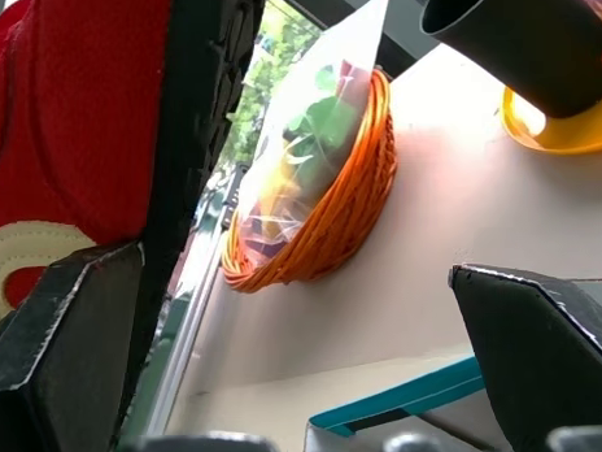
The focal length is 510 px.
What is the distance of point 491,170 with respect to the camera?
41.3 cm

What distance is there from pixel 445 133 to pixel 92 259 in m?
0.456

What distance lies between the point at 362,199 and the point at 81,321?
413 millimetres

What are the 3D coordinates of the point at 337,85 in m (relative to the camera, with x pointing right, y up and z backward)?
(0.033, 0.129, -0.480)

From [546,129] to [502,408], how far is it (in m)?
0.330

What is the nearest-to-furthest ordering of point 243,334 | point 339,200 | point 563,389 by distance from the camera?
1. point 563,389
2. point 339,200
3. point 243,334

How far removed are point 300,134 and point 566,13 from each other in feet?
0.809

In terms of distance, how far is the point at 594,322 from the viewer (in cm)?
7.1

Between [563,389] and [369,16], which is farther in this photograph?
[369,16]

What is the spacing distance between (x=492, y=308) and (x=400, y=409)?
0.537 feet

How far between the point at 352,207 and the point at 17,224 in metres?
0.365

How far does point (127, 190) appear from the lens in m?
0.103

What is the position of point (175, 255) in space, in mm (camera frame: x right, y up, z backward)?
(-28, -6, -112)

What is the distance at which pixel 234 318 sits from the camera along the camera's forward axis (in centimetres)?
69.5

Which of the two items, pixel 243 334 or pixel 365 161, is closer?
pixel 365 161

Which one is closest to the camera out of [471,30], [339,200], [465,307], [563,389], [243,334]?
[563,389]

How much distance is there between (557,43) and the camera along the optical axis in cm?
31.8

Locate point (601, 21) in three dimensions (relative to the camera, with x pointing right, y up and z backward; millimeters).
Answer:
(180, 123, -328)

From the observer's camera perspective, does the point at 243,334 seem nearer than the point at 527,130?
No

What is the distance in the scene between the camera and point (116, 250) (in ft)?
0.292

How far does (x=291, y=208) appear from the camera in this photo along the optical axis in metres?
0.485

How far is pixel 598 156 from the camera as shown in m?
0.333

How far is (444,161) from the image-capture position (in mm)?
471
